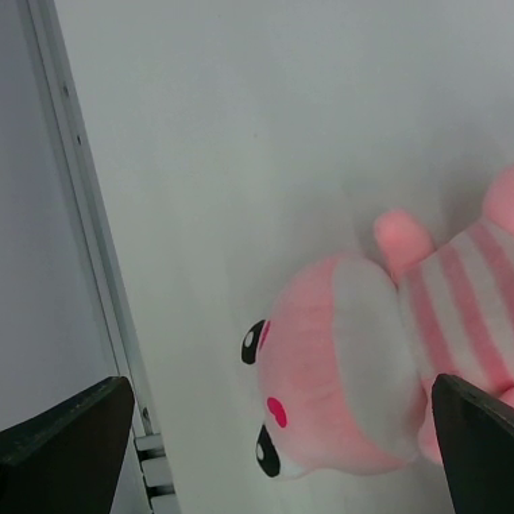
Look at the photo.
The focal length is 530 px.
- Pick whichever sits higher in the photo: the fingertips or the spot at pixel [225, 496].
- The fingertips are higher in the photo.
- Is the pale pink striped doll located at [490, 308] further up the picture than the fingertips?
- Yes.
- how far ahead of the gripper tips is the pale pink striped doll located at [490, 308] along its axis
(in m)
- The pale pink striped doll located at [490, 308]: 0.068 m.
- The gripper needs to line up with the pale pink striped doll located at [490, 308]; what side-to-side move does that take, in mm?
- Looks like 89 mm to the right.
